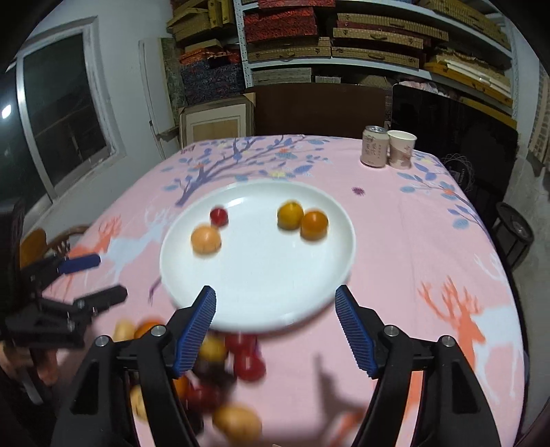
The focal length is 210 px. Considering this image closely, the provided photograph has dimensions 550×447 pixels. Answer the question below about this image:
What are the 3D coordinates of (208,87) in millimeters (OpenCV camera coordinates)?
(-518, -1126, 1278)

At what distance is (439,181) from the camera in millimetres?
375

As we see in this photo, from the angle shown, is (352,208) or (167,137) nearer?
(352,208)

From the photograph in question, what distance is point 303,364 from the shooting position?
176mm

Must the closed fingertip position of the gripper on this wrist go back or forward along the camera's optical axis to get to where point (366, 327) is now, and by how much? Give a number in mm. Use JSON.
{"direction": "back", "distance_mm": 51}

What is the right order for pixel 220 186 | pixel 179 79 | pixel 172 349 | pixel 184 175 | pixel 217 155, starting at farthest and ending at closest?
pixel 179 79
pixel 217 155
pixel 184 175
pixel 220 186
pixel 172 349

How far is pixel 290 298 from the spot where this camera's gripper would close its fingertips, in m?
0.10

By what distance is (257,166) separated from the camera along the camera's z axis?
1.606ft

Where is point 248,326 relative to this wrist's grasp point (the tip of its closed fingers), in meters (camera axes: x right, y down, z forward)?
(-0.026, 0.047, 0.048)

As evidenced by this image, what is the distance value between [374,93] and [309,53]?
45.1 cm

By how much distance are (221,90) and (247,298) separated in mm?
1593

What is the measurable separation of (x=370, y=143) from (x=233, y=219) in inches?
13.47

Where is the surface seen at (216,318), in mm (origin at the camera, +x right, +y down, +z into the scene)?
(-59, 82, 189)

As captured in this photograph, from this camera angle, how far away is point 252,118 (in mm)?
1236

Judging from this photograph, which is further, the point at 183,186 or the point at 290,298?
the point at 183,186

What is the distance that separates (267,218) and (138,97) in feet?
4.92

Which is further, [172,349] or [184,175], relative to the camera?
[184,175]

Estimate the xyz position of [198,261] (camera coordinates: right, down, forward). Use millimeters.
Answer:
(-106, 37, 275)

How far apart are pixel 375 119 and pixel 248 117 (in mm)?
803

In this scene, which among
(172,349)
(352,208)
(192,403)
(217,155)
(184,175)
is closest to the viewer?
(172,349)

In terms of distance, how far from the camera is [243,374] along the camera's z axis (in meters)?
0.15

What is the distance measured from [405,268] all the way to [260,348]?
0.20 m

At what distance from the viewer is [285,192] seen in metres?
0.35

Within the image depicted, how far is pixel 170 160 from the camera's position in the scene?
1.976ft

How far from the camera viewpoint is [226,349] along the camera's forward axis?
179mm

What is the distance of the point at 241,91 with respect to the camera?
4.084ft

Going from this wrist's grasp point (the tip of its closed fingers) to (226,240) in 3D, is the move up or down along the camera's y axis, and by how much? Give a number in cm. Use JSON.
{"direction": "up", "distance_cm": 2.7}
